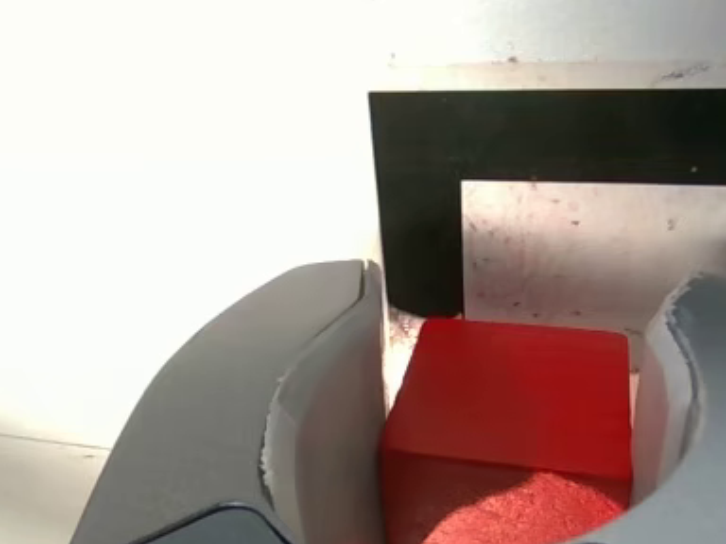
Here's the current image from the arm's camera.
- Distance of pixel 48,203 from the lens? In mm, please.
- 184 mm or so.
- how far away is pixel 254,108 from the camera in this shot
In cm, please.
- It's roughly 15.7 cm from the lens.
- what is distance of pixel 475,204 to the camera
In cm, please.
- Its depth is about 15.4 cm.
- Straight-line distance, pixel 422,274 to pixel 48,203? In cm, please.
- Somewhere around 9.4 cm.
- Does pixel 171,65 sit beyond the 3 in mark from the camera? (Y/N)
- Y
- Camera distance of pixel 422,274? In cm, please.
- About 16.6 cm from the camera.
